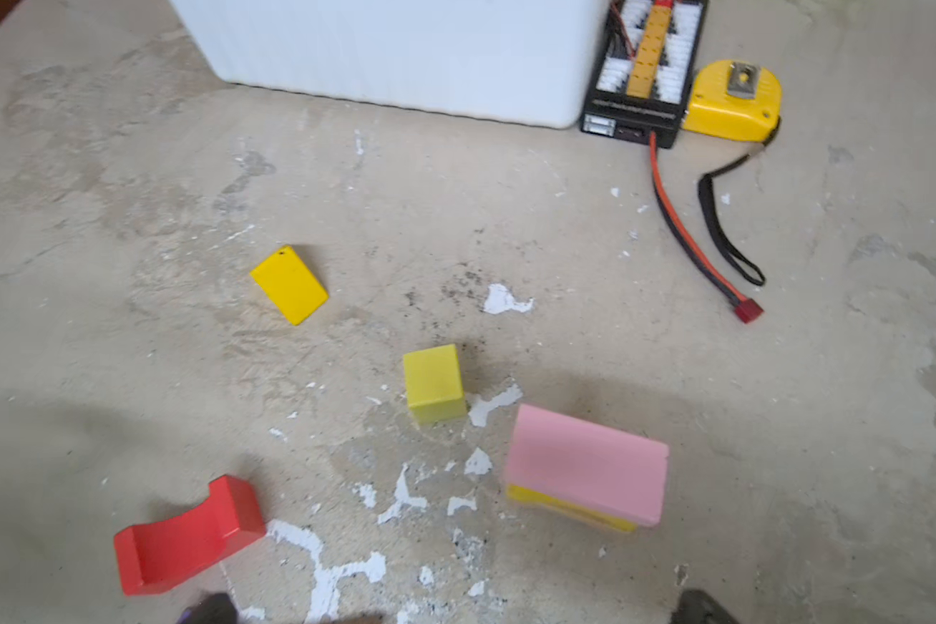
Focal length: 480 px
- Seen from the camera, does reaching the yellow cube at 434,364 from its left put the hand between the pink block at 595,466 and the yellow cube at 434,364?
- No
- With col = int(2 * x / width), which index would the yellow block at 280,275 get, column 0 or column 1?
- Column 0
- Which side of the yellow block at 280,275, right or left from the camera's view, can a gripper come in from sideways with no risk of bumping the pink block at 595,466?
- Left
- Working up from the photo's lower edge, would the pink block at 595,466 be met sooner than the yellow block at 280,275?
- Yes
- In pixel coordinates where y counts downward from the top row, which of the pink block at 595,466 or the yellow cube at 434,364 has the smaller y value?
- The yellow cube
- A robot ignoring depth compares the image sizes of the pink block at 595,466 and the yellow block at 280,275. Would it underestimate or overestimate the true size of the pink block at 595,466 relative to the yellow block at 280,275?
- Overestimate
